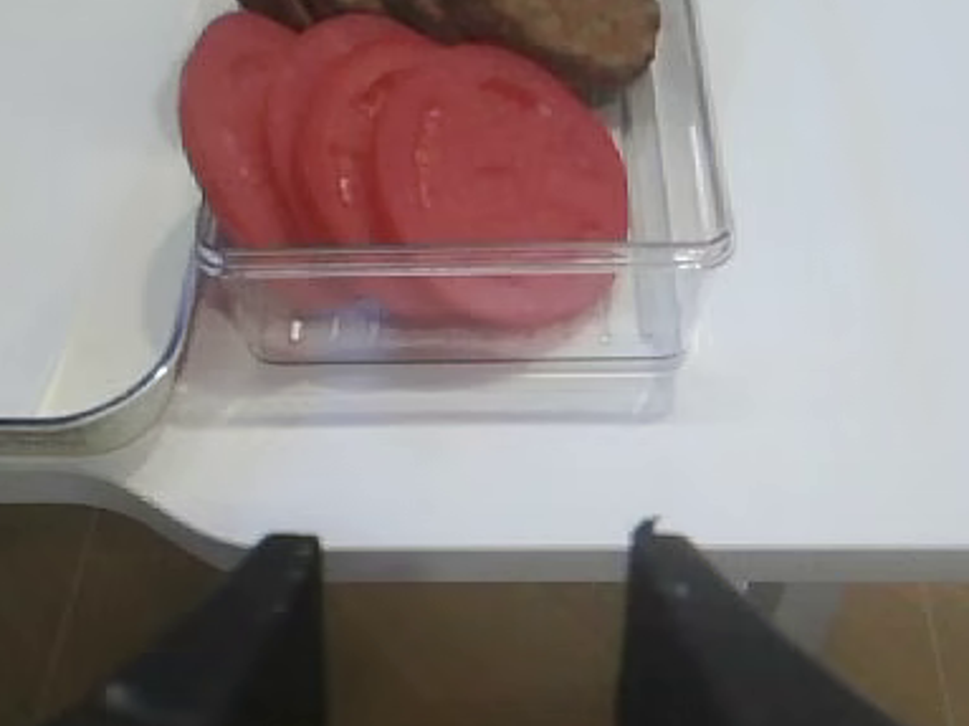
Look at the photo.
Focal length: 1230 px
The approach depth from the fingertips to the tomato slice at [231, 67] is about 23.1cm.
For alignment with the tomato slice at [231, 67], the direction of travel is left.
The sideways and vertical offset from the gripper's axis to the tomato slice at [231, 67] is 6.3cm left and 2.2cm up.
